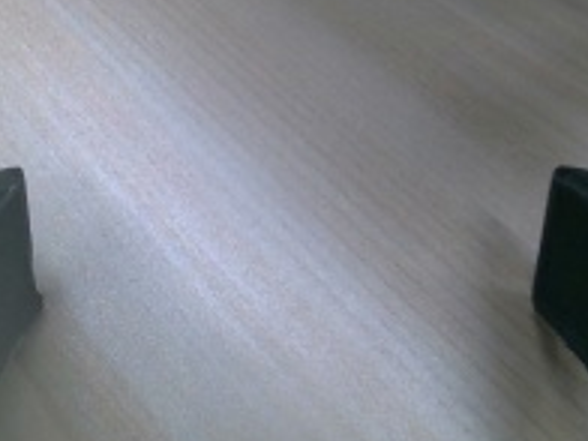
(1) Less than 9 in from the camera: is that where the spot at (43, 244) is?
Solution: yes
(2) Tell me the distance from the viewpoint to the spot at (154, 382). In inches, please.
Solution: around 3.8 in
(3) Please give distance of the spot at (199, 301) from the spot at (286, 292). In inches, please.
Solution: around 0.5 in
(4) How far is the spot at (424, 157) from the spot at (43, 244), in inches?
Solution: around 2.6 in
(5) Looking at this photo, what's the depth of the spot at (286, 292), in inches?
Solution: around 4.1 in
